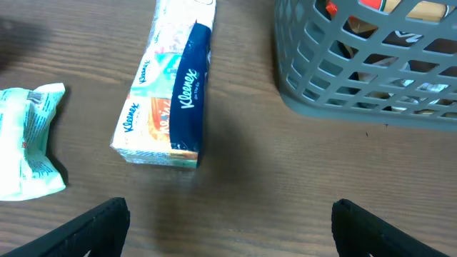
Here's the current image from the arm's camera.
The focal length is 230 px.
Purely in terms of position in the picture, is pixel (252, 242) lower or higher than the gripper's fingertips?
Pixel (252, 242) is lower in the picture.
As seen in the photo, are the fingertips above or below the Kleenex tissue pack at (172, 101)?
In the photo, the fingertips are below the Kleenex tissue pack at (172, 101).
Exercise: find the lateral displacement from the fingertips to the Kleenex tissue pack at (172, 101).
To be in line with the Kleenex tissue pack at (172, 101), the fingertips should slide 5.3 cm to the left.
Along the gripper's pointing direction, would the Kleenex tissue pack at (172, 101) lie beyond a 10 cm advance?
Yes.
